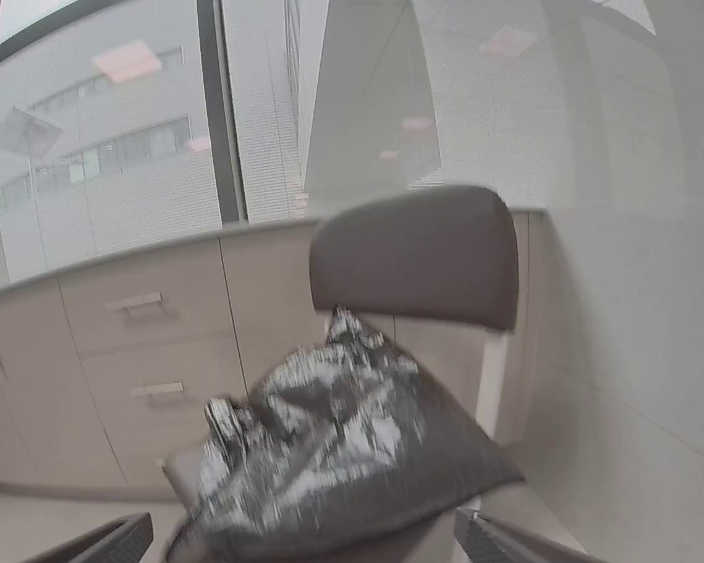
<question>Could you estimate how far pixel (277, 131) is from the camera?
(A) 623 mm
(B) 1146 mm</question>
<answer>B</answer>
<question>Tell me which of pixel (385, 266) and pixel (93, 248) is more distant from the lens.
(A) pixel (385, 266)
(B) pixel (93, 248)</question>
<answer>B</answer>
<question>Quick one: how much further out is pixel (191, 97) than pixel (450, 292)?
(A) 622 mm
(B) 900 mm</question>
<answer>A</answer>
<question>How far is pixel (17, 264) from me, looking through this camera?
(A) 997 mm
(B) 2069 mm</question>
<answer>A</answer>
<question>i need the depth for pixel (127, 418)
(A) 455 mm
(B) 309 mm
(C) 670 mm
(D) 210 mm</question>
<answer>C</answer>
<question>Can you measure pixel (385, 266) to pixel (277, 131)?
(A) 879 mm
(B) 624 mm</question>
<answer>A</answer>
